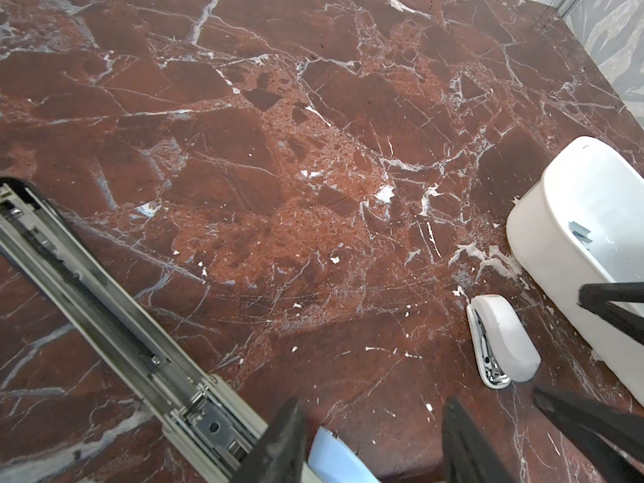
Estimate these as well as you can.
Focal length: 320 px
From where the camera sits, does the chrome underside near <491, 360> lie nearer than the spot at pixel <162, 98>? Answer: Yep
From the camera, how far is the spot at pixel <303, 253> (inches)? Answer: 9.3
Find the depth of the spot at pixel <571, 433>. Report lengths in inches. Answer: 5.6
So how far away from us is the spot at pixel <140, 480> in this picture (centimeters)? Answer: 17.0
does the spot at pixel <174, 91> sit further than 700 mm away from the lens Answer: Nope
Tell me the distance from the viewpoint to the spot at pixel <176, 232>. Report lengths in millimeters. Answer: 222
